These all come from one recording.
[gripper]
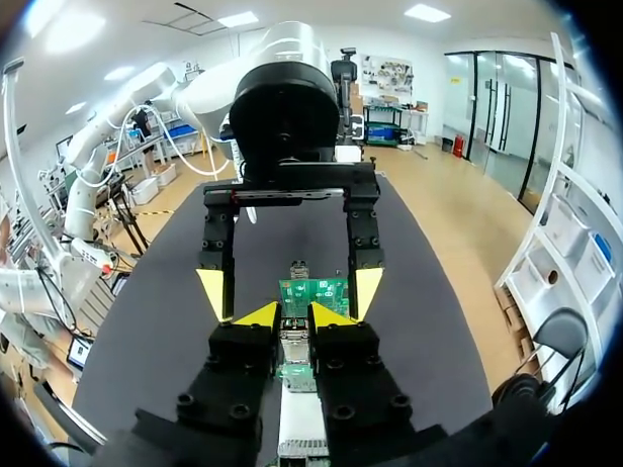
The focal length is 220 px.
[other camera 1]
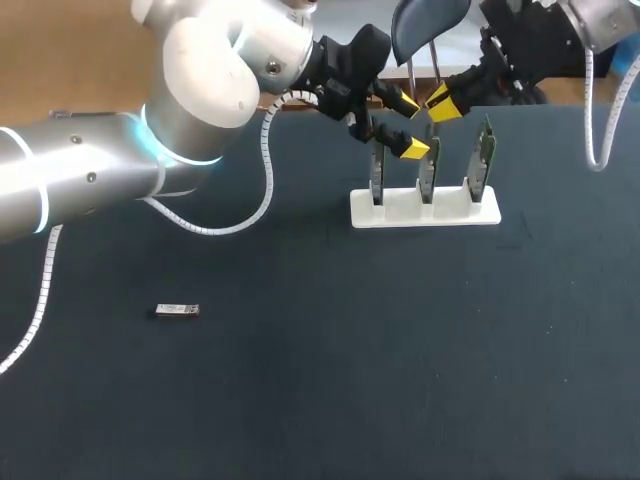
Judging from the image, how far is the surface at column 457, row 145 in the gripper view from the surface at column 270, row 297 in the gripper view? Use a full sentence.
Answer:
Taking depth into account, the surface at column 457, row 145 in the gripper view and the surface at column 270, row 297 in the gripper view are 4.41 m apart.
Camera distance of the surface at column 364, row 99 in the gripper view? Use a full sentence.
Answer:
Looking through the camera, the surface at column 364, row 99 in the gripper view is about 3.26 m away.
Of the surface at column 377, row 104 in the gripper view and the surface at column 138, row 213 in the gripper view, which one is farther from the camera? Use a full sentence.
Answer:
For the surface at column 138, row 213 in the gripper view versus the surface at column 377, row 104 in the gripper view, the deeper object is the surface at column 377, row 104 in the gripper view.
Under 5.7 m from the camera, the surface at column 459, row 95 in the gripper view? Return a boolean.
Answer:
True
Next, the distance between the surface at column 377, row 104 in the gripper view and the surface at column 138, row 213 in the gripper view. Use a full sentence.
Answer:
Measured in 3D, the distance from the surface at column 377, row 104 in the gripper view to the surface at column 138, row 213 in the gripper view is 4.25 m.
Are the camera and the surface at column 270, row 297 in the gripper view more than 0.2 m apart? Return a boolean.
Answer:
True
